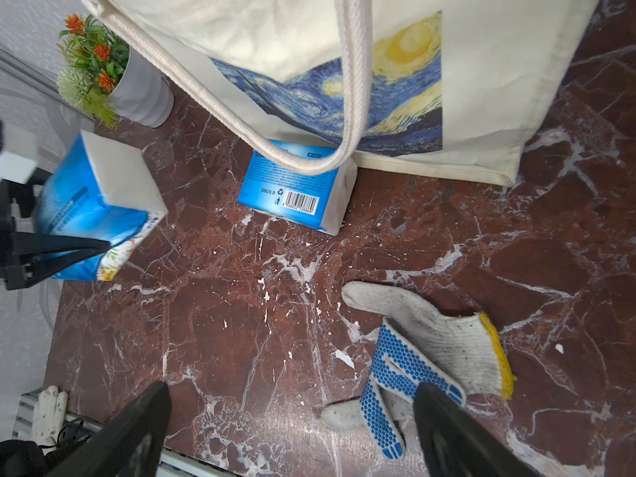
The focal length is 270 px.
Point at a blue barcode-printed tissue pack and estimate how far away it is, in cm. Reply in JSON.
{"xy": [101, 199], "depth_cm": 23.9}
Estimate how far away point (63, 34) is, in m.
0.452
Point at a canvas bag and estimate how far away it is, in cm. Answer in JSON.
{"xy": [424, 83], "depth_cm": 18.7}
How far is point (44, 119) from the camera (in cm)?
71.5
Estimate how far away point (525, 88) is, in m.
0.185
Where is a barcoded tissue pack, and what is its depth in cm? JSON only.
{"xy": [305, 199], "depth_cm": 31.5}
